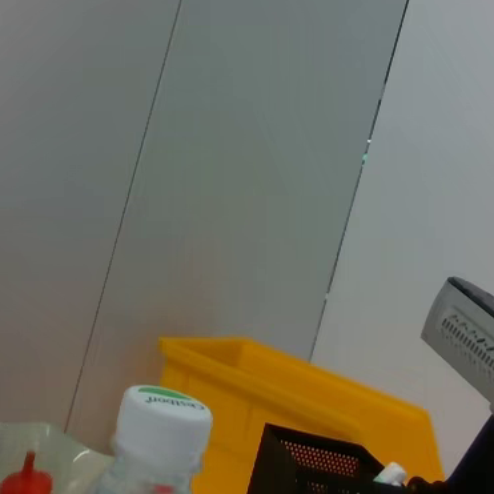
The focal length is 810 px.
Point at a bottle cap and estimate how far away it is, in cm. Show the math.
Location: (163, 424)
Endpoints: (119, 418), (207, 440)
Size in pixels = sqrt((207 - 119)^2 + (440 - 418)^2) = 91 px
True size: about 3.0 cm
Depth = focal length * true size / size in pixels = 810 * 3.0 / 91 = 26.7 cm
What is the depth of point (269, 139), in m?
0.81
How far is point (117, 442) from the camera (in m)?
0.28
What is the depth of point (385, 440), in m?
0.67
